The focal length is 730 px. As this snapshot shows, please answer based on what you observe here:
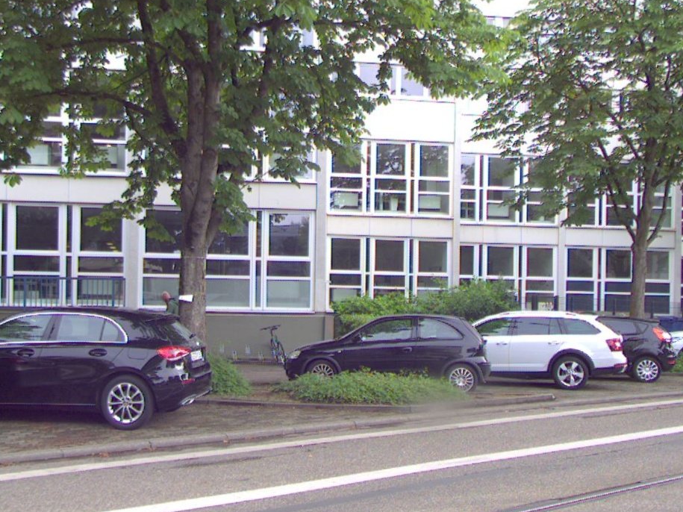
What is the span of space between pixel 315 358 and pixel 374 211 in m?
16.8

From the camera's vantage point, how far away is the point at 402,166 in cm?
3035

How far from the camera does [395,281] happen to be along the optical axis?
30.1m

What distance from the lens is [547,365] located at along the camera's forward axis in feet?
50.6

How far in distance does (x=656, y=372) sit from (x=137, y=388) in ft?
45.1

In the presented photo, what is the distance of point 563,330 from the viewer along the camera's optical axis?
15.4m

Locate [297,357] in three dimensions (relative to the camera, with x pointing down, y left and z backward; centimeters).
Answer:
(183, 84, -1363)

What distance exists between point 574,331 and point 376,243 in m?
20.4

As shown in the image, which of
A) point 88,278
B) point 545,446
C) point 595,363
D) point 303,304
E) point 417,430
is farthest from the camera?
point 303,304

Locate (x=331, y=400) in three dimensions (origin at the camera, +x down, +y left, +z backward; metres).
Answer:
(2.04, 0.17, -10.75)

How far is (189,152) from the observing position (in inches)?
473

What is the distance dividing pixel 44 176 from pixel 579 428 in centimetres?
1611

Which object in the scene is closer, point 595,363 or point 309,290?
point 595,363

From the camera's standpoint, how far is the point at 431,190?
30859mm

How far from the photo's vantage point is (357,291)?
27330mm

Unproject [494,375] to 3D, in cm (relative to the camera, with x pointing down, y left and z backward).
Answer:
(257, -335, -1682)

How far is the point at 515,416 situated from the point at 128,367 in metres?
5.30

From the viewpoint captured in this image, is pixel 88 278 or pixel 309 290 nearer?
pixel 88 278

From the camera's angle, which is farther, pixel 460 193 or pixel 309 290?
pixel 460 193

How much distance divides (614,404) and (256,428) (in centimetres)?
617

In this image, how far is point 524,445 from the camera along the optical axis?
26.9 ft

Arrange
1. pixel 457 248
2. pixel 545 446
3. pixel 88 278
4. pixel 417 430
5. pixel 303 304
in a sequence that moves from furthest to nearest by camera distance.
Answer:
pixel 457 248 → pixel 303 304 → pixel 88 278 → pixel 417 430 → pixel 545 446

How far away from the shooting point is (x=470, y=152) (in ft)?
108
